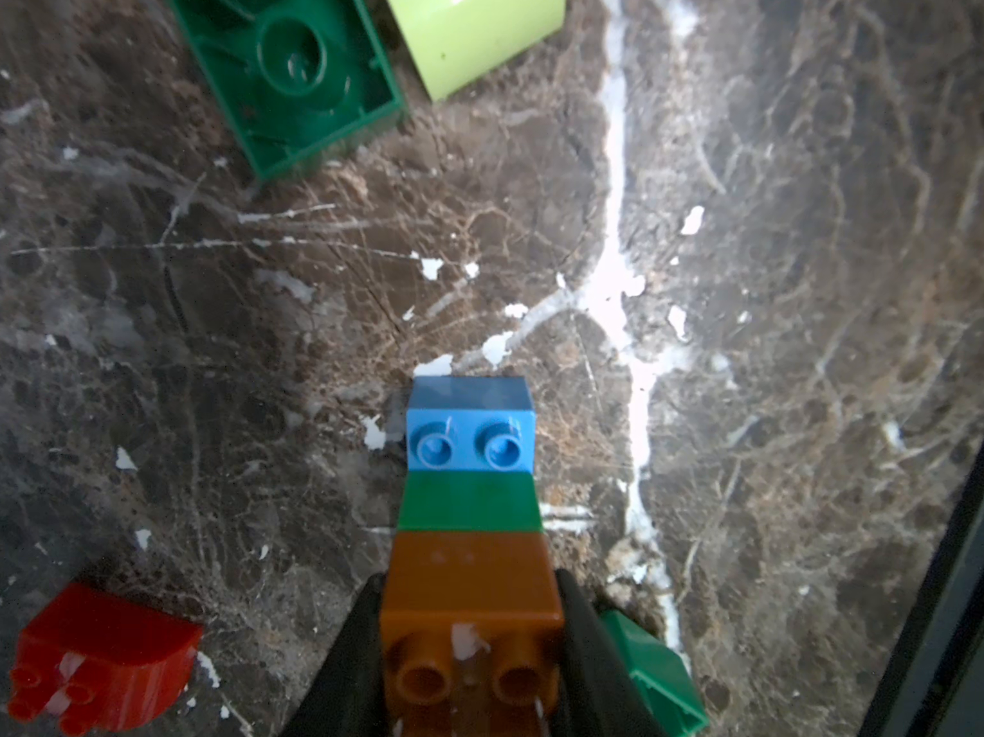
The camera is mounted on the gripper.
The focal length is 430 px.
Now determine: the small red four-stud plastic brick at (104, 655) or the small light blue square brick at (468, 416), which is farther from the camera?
Of the small red four-stud plastic brick at (104, 655) and the small light blue square brick at (468, 416), the one with the larger depth is the small red four-stud plastic brick.
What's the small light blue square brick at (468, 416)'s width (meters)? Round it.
The small light blue square brick at (468, 416) is roughly 0.03 meters across.
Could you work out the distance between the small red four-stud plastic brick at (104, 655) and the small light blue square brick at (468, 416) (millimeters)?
The distance from the small red four-stud plastic brick at (104, 655) to the small light blue square brick at (468, 416) is 142 millimeters.
